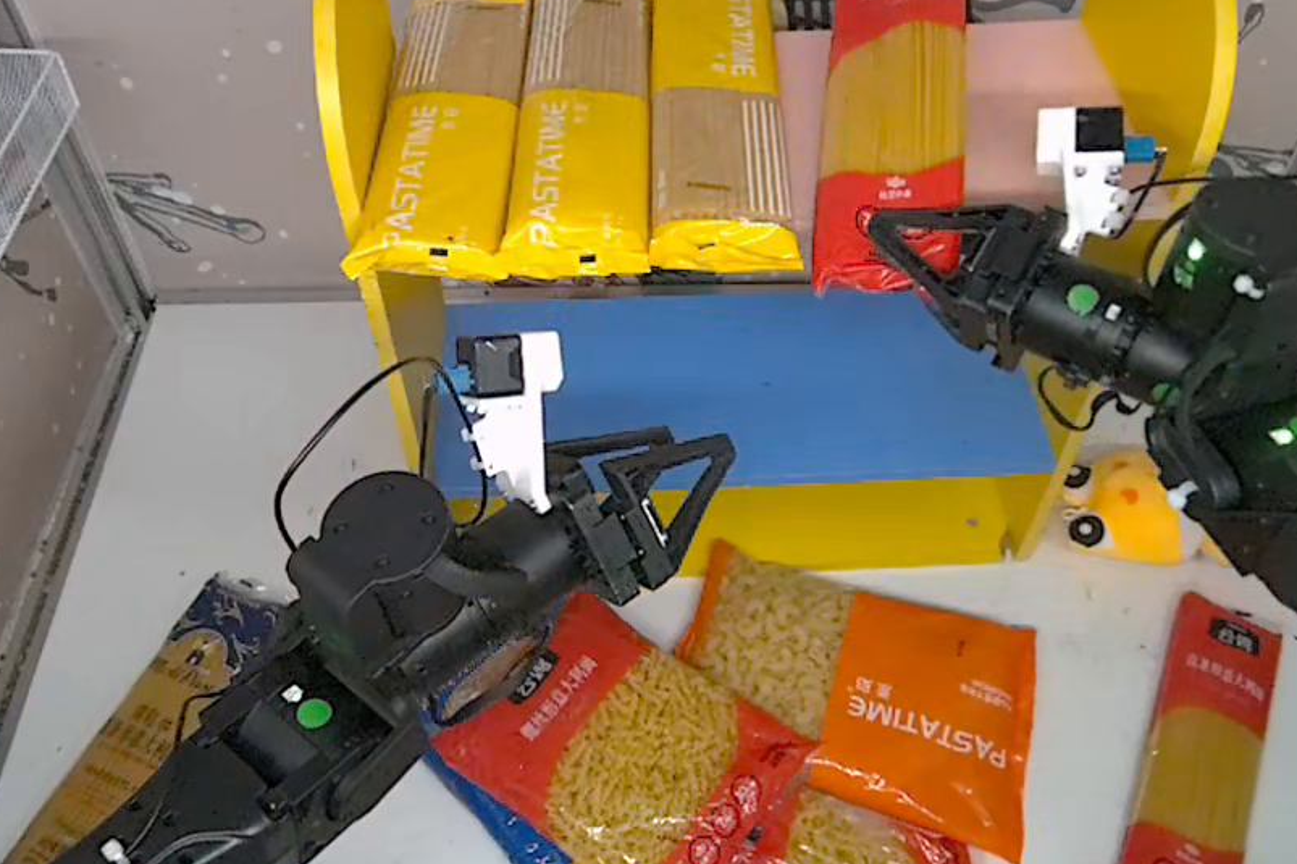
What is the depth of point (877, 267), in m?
0.664
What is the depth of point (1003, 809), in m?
0.872
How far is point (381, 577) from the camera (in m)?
0.494
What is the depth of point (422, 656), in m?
0.559
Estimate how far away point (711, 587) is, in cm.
98.7
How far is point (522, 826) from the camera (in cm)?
83.7
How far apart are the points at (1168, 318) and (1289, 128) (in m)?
0.684
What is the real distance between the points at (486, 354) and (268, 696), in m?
0.189
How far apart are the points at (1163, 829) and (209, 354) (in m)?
0.984
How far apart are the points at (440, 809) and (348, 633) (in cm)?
44.3
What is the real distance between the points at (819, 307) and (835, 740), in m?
0.383
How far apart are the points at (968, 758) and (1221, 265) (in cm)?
48.4
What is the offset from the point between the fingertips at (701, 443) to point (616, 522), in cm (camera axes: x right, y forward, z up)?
-4.6, -7.4, -3.5
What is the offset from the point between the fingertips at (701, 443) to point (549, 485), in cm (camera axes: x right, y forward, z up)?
-8.0, -5.9, -1.8
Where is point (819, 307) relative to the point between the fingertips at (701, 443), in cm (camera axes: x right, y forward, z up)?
6.7, 1.3, 7.6
